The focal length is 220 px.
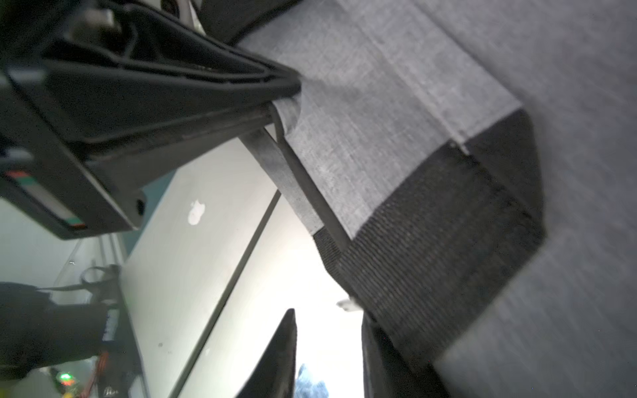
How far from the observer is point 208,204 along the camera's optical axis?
285mm

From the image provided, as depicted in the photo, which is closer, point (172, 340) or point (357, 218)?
point (357, 218)

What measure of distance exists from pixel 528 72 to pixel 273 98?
0.084m

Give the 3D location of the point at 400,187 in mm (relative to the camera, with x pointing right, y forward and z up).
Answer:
(26, 72, 2)

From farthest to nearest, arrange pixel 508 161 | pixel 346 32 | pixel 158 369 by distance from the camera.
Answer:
1. pixel 158 369
2. pixel 346 32
3. pixel 508 161

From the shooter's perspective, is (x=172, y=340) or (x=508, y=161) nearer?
(x=508, y=161)

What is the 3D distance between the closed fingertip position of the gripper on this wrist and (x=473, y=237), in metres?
0.067

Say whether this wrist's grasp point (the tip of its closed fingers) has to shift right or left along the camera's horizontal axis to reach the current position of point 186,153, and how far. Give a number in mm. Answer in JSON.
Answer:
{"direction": "left", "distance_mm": 53}

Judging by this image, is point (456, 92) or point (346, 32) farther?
point (346, 32)

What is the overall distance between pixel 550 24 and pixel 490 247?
2.64 inches

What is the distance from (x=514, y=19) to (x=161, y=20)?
0.393 feet

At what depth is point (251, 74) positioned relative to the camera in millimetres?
89

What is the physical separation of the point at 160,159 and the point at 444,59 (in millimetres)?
104

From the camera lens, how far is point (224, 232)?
0.831ft

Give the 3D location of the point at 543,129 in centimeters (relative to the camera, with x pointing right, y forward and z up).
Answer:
(6.1, 6.1, 1.7)

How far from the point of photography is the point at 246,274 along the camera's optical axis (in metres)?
0.215

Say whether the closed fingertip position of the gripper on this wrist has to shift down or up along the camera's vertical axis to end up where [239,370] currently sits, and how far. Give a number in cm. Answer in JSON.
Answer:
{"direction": "down", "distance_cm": 8.7}

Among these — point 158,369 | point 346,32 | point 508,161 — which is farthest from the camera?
point 158,369

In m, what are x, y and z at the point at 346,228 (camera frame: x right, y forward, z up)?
(0.009, 0.081, -0.011)

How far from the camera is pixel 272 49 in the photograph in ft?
0.333

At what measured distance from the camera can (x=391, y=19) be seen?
8.3 centimetres

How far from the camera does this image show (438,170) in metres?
0.068

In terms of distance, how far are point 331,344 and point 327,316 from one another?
0.016 m

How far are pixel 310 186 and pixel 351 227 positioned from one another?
0.93 inches

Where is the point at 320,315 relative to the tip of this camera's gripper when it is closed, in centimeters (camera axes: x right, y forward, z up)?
(-0.1, 7.2, -3.3)

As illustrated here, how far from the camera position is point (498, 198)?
0.197ft

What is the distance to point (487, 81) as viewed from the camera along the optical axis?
6.5cm
